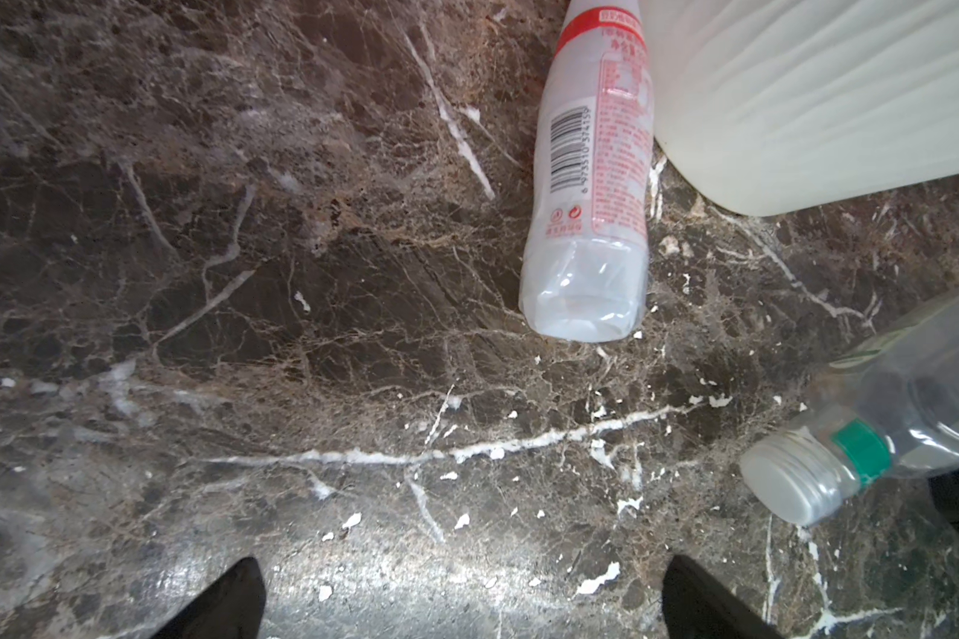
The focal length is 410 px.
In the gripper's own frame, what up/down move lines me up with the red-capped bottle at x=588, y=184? It's 68 millimeters up.
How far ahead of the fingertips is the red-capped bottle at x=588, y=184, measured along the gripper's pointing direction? That'd be 121 millimeters.
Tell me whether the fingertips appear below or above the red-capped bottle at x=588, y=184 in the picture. In the picture, the fingertips are below the red-capped bottle at x=588, y=184.
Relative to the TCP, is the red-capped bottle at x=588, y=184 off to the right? Yes
